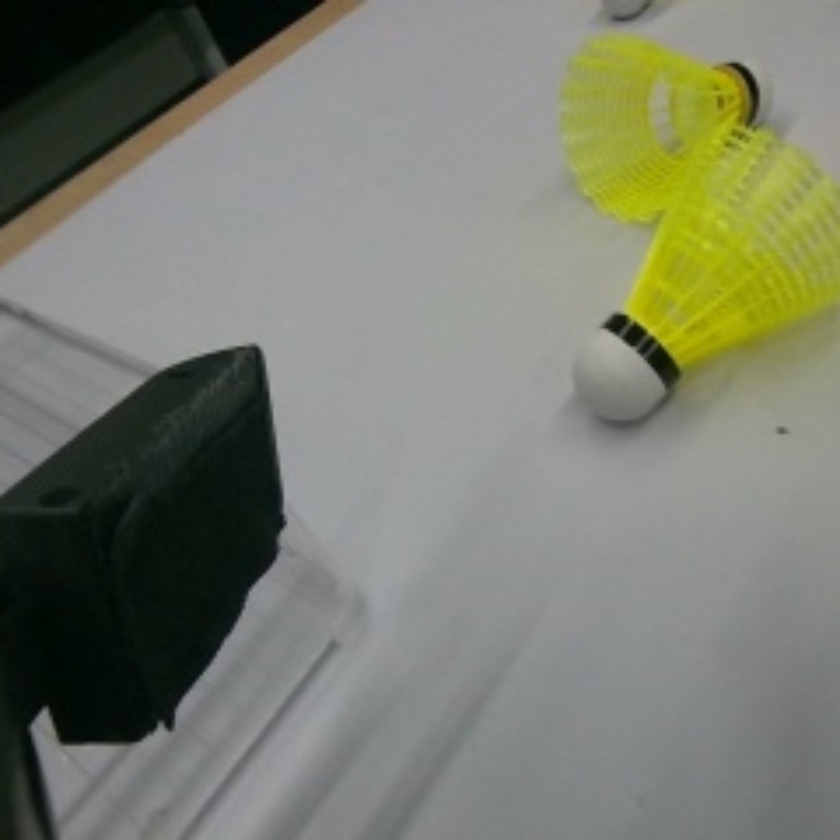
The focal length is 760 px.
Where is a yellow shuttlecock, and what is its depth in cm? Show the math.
Location: (645, 99)
Edge pixels: (575, 172), (695, 60)
Span in pixels = sqrt((695 - 575)^2 + (172 - 60)^2) = 164 px
Actual span: about 5.8 cm
Depth = focal length * actual span / span in pixels = 760 * 5.8 / 164 = 26.9 cm
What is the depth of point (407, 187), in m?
0.341
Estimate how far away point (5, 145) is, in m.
1.492
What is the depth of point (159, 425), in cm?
7.9
